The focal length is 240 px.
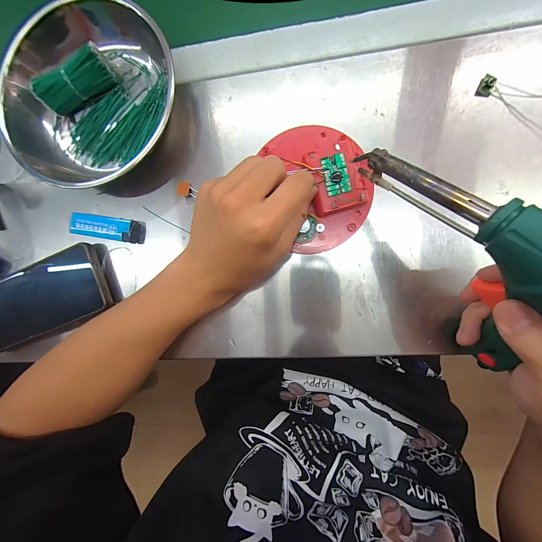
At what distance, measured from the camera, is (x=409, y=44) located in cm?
22.9

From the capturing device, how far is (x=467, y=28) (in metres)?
0.23

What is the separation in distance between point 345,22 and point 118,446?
469 millimetres

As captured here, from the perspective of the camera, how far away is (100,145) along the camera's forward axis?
0.26 metres

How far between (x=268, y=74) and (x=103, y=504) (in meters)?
0.43

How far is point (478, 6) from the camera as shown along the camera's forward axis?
22.4 centimetres

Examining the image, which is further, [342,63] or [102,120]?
[102,120]

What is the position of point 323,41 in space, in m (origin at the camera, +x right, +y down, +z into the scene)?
(0.052, -0.230, 0.239)

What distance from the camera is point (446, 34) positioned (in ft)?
0.74

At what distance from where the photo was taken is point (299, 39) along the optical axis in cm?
24.2

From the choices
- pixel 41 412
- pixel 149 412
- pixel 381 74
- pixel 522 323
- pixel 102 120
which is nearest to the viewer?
pixel 522 323

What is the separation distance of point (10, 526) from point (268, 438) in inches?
7.38

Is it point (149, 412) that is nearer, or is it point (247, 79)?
point (247, 79)

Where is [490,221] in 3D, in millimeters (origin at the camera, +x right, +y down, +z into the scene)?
(115, -26, 125)

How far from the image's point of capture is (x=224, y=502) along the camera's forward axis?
0.20m

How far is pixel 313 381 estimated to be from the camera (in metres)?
0.29

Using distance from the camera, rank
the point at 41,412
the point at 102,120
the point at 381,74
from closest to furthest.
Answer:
the point at 41,412
the point at 381,74
the point at 102,120

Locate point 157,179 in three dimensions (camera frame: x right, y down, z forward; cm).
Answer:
(-14.0, -11.3, 29.4)

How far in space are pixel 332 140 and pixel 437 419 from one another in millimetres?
366

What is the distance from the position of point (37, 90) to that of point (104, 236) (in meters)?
0.16

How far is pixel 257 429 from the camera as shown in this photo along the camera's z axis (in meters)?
0.24

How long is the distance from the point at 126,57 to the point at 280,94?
0.592 feet
